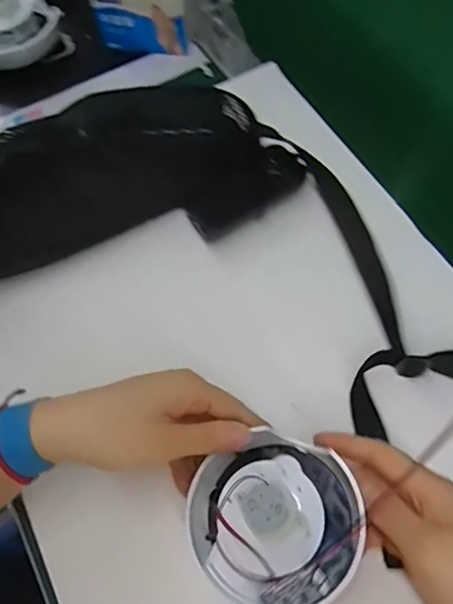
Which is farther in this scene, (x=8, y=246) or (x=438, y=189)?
(x=438, y=189)

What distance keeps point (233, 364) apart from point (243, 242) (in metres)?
0.107

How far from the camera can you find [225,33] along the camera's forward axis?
57.7 centimetres

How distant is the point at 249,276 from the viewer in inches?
18.15

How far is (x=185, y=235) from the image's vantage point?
0.456m

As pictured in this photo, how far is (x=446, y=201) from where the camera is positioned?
0.835 m

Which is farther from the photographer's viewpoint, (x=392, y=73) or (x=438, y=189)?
(x=438, y=189)

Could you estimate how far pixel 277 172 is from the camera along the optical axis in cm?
47.4

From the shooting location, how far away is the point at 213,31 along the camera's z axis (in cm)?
57.6

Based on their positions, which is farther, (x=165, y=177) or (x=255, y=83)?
(x=255, y=83)

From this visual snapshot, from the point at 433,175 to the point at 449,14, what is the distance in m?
0.215

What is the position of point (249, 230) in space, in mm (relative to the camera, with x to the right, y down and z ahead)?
(19, -62, 459)

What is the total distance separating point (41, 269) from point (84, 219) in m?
0.057

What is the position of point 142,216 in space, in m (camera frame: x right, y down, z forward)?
(-0.075, -0.076, 0.475)

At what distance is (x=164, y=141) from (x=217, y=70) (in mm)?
161

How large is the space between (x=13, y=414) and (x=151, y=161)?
0.819 feet

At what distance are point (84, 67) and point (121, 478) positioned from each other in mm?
436

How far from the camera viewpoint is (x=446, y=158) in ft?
2.662

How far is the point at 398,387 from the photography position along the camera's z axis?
39.5cm

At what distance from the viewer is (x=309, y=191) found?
458 mm

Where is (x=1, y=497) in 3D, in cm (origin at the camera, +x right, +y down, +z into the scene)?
(-14.1, 12.2, 32.6)

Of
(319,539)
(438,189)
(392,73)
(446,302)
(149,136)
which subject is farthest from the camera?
(438,189)

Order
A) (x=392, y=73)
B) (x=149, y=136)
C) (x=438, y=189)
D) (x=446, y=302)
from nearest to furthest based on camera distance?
(x=446, y=302) → (x=149, y=136) → (x=392, y=73) → (x=438, y=189)
